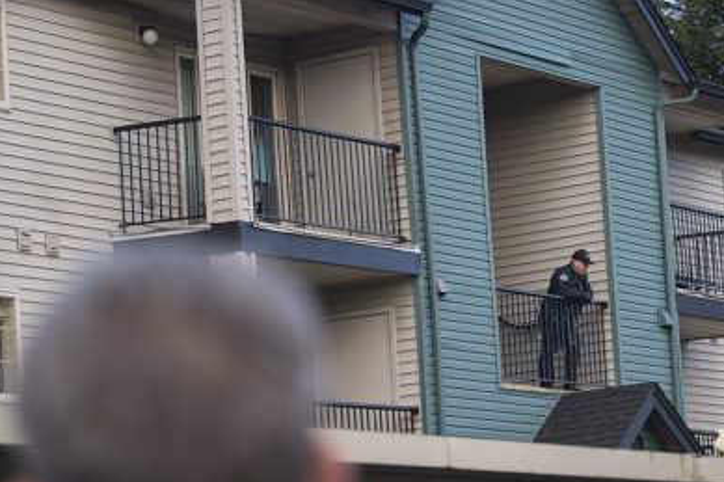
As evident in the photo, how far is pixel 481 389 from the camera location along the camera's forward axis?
84.2 feet

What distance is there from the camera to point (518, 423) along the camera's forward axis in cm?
2612

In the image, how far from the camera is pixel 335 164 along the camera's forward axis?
2482 cm

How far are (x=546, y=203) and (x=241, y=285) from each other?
1050 inches

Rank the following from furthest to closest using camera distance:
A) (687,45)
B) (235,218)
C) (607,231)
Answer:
(687,45) → (607,231) → (235,218)

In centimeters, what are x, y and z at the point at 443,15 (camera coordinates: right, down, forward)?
(104, -284, 2595)

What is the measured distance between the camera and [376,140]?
2505 cm

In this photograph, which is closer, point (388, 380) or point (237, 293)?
point (237, 293)

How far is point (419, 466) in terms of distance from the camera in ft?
48.7

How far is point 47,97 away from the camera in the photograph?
22835 millimetres

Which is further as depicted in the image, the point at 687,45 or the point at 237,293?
the point at 687,45

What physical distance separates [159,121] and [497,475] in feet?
26.8

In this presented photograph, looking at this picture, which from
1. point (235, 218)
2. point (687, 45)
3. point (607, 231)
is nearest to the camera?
point (235, 218)

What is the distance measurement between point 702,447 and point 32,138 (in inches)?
402

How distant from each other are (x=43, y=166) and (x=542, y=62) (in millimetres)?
7750

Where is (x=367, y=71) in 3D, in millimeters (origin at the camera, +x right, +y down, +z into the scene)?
(72, -2074, 25266)

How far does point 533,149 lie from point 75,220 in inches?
318

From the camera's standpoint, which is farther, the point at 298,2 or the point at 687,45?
the point at 687,45

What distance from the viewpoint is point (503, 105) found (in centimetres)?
2909

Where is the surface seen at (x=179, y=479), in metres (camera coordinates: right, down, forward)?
(-0.17, 0.22, 1.88)

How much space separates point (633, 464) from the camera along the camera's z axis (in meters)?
16.8

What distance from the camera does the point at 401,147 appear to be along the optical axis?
25060 mm

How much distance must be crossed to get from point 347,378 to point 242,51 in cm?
453
